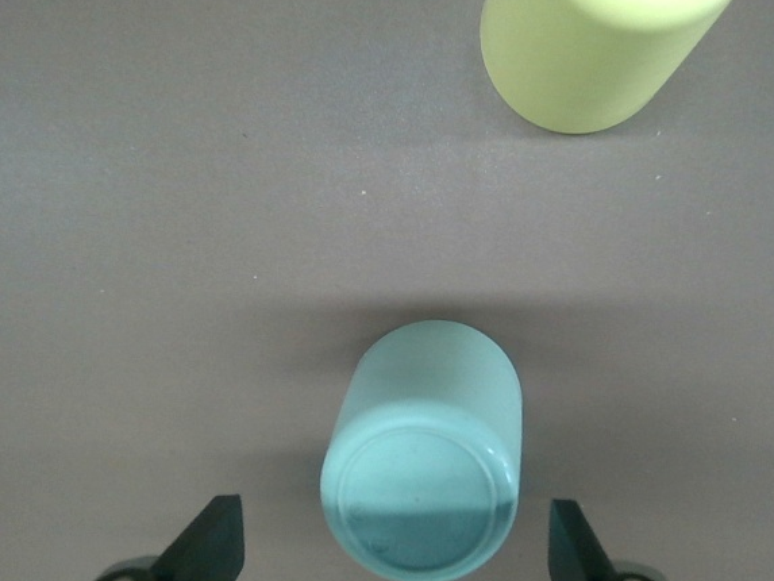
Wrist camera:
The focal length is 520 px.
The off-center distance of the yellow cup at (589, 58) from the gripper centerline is 5.3 centimetres right.
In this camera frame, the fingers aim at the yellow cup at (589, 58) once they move up.
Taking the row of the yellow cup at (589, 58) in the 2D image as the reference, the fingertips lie below it.
